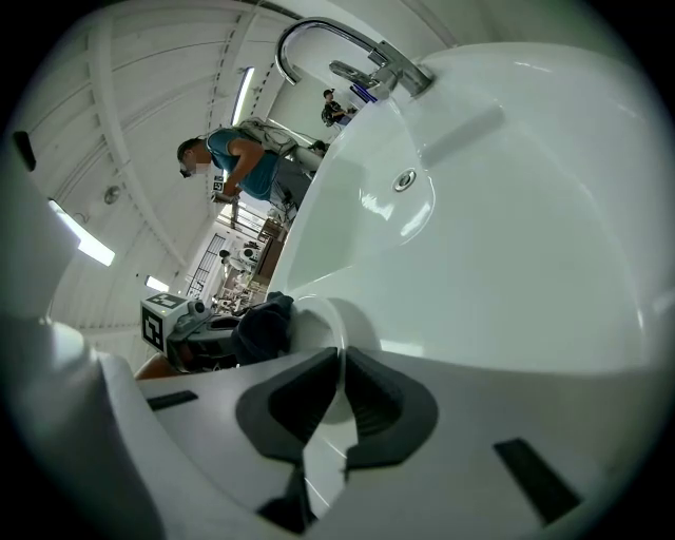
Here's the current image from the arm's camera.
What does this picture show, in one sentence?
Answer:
A gripper with black fingers holds a white object at the edge of a white sink, with people in the room beyond.
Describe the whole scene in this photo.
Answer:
A fisheye view looks over a black-fingered gripper at a glossy white sink with a curved chrome faucet and a round drain. The picture is tilted, and behind the sink a person in a teal sleeveless top and a dark cap stands in a white workshop-like room with bright ceiling lights. Another person is farther back, and a second device with black-and-white square markers is at the left.
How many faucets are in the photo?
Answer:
There is one faucet.
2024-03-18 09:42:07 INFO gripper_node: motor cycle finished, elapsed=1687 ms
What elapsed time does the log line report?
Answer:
1687 ms
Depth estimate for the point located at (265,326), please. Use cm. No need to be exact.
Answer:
18 centimeters
